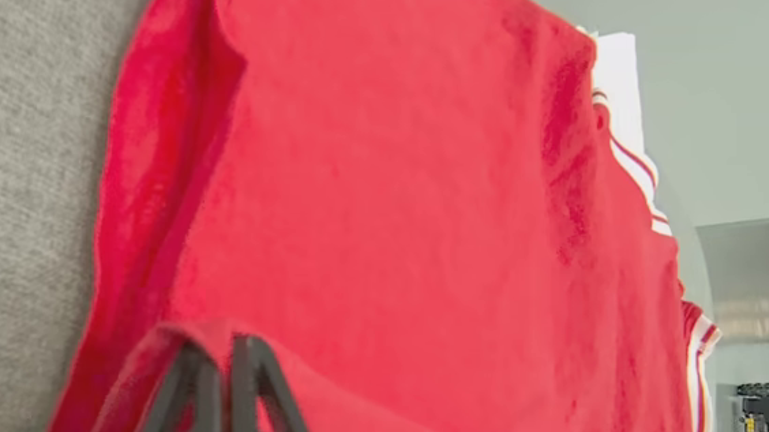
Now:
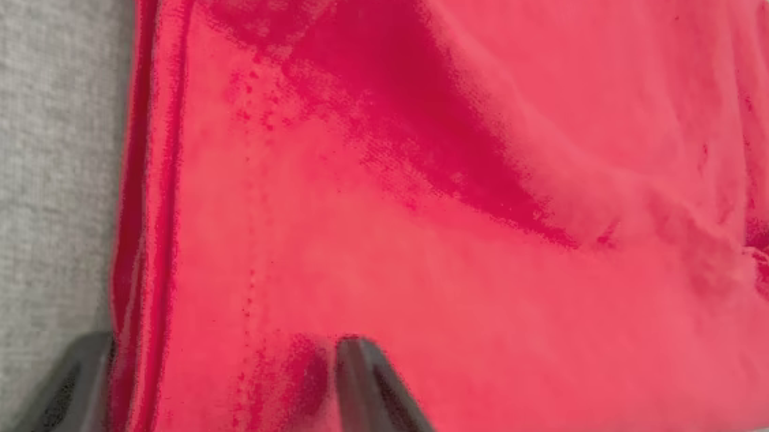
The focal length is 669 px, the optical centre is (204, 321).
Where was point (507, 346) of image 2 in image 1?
out of view
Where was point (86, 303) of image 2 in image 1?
out of view
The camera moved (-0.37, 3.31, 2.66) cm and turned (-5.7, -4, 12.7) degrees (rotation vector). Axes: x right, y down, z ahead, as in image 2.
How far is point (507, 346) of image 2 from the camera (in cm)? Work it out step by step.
Same point in image 1: out of view, so can't triangulate
Estimated depth ≈ 14.8 cm
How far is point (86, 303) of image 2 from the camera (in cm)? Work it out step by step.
Same point in image 1: out of view, so can't triangulate
Estimated depth ≈ 9.4 cm
